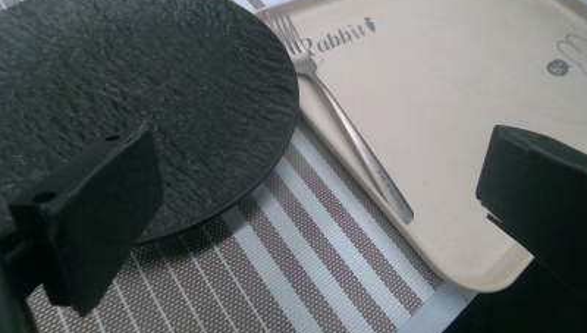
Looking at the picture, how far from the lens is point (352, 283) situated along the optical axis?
18.1cm

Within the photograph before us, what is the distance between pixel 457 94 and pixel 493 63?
0.07 metres

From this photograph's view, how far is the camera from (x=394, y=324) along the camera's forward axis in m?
0.17

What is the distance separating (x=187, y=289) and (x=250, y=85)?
5.31 inches

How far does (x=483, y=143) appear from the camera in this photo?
24.6 centimetres

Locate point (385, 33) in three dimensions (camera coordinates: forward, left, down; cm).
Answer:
(29.3, -8.5, -12.4)

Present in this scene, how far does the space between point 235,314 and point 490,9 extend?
390 millimetres

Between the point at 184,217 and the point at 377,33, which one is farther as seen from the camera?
the point at 377,33

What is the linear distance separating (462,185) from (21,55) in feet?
1.01

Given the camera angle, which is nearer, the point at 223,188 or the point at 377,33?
the point at 223,188

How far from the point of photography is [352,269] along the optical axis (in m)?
0.18

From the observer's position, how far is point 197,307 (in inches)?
6.43

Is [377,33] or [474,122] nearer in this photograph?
[474,122]

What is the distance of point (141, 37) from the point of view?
0.769 feet

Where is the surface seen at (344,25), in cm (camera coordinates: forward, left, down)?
(29.1, -4.7, -13.0)

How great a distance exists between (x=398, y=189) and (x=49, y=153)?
8.38 inches

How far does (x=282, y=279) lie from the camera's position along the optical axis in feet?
0.58

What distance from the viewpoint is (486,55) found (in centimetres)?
30.0

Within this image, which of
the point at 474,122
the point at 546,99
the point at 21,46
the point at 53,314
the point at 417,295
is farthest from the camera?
the point at 546,99

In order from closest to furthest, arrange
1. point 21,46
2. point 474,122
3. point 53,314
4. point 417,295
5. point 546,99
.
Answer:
point 53,314, point 417,295, point 21,46, point 474,122, point 546,99

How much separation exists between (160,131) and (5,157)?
0.259 ft

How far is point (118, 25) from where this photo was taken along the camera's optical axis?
23.3 cm

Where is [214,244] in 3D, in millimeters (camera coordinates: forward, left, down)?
(180, 44, 44)
